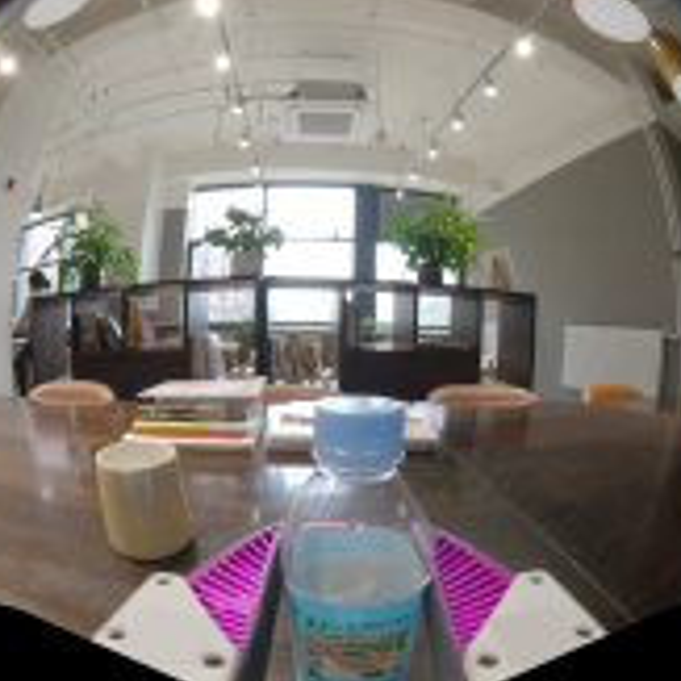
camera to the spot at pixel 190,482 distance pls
0.42 m.

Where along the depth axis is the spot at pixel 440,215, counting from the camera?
1.93 m.

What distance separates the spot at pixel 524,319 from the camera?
1.99 m.

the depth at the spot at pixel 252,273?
1.89 m.

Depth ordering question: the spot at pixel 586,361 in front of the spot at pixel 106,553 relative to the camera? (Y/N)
N.

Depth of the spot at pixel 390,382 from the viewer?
1.83 m.

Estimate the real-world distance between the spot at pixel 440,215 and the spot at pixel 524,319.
0.78 m.

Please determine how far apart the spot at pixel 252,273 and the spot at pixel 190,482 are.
1.58 m.

